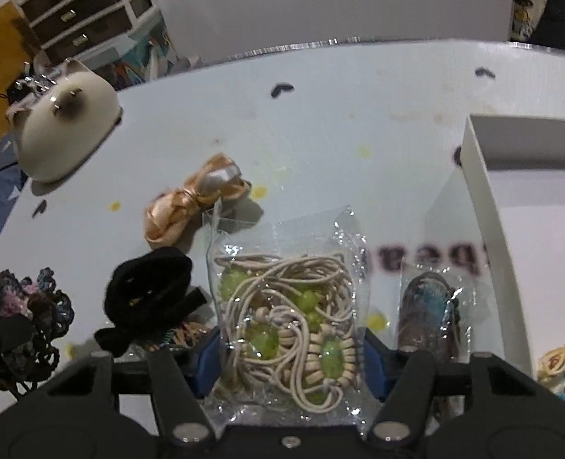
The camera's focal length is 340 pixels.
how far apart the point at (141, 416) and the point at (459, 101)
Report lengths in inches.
Approx. 16.6 inches.
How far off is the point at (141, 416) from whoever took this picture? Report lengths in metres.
Approx. 0.205 metres.
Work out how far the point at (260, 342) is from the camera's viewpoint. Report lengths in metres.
Approx. 0.125 metres.
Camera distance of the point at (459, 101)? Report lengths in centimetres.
Approx. 32.1 centimetres.
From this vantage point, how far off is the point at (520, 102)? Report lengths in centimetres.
Approx. 30.5 centimetres.
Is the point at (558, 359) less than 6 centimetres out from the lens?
Nope.
